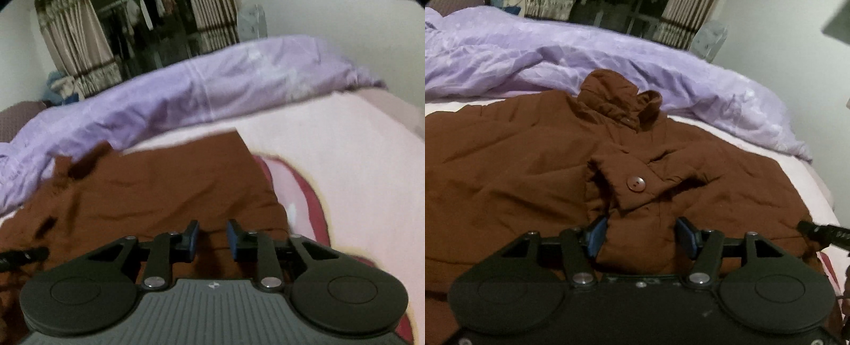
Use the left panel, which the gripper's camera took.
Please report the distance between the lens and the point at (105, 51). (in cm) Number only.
169.1
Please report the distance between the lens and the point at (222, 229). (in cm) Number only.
14.9
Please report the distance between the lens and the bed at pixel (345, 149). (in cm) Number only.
23.6
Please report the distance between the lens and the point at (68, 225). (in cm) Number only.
18.3
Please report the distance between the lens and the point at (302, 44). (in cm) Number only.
54.4
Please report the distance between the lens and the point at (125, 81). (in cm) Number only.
204.5
